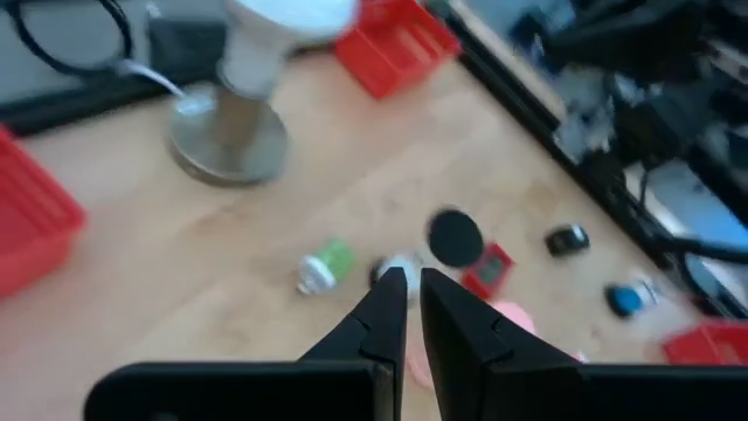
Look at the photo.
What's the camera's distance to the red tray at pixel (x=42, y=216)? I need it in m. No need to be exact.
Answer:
0.23 m
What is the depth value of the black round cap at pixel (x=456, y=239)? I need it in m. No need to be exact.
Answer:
0.40 m
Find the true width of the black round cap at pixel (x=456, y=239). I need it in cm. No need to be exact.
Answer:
6 cm
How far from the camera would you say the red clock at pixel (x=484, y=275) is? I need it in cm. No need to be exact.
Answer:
38 cm
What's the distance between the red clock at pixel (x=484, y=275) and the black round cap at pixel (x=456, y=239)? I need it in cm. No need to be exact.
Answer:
5 cm
